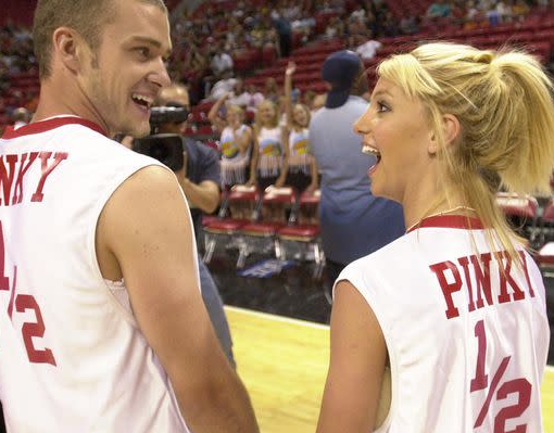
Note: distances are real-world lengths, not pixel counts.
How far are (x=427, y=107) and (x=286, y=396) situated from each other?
8.97 feet

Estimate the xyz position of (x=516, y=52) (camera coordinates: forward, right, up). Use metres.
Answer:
(1.23, 0.45, 0.31)

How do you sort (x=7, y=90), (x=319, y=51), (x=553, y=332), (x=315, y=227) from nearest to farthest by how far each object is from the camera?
1. (x=553, y=332)
2. (x=315, y=227)
3. (x=319, y=51)
4. (x=7, y=90)

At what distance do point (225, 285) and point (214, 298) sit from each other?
3.77 meters

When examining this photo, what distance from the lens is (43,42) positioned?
3.72 feet

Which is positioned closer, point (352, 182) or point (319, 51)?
point (352, 182)

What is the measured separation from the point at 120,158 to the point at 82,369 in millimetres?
348

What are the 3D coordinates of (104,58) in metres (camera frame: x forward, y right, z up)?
(1.09, -0.30, 0.27)

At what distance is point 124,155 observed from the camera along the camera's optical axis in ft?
3.26

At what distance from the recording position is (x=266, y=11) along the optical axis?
17.6m

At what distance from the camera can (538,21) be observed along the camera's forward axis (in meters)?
10.7

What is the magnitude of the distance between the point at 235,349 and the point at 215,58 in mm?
11277

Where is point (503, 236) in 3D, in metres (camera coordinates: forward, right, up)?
(1.09, 0.38, -0.03)

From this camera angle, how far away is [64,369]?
1.04 m

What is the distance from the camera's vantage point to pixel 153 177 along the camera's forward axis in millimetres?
970

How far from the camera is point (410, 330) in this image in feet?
3.14

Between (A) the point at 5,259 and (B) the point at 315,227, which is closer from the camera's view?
(A) the point at 5,259

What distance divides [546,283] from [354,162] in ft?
10.8

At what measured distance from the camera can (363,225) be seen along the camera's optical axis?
2.89 metres

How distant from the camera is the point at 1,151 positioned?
3.81ft

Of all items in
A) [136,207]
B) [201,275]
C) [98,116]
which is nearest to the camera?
[136,207]

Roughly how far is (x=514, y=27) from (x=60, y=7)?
35.1ft

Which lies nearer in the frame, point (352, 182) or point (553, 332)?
point (352, 182)
